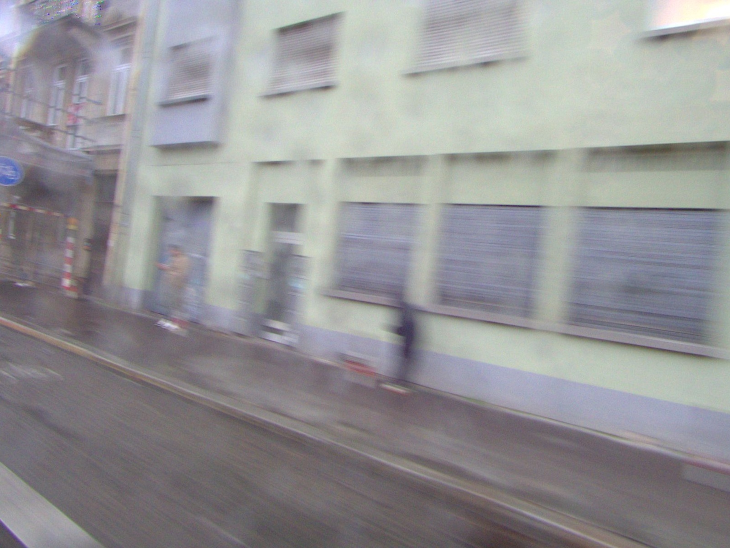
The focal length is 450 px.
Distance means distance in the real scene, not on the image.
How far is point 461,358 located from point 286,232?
4.53 metres

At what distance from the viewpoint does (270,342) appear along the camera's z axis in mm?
9107

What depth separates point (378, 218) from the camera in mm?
7943

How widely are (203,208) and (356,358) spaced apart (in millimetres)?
5543

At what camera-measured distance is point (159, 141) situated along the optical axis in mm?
11175

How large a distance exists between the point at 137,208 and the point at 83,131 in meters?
3.87

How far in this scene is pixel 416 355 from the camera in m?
6.49

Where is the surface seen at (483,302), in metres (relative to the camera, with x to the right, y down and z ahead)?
(1.79, 0.42, 6.69)

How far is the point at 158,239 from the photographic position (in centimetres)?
1172

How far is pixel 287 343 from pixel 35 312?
8.47m

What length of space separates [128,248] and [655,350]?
11878 millimetres

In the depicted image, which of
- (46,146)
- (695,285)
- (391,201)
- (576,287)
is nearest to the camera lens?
(695,285)

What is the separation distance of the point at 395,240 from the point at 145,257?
7091 mm

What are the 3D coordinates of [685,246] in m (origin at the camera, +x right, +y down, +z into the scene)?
(3.94, -0.33, 5.33)

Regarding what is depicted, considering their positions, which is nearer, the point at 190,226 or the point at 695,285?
the point at 695,285

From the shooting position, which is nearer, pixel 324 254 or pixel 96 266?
pixel 324 254

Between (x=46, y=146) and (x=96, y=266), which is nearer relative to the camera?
(x=46, y=146)

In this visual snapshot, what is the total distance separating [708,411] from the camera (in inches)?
191

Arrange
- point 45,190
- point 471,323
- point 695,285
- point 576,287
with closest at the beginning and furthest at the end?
point 695,285 < point 576,287 < point 471,323 < point 45,190

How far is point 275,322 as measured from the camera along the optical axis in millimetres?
9207

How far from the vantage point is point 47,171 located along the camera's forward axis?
12.5m

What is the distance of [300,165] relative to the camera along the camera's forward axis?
896 centimetres

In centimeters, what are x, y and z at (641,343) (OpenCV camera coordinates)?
(336, 81, 524)
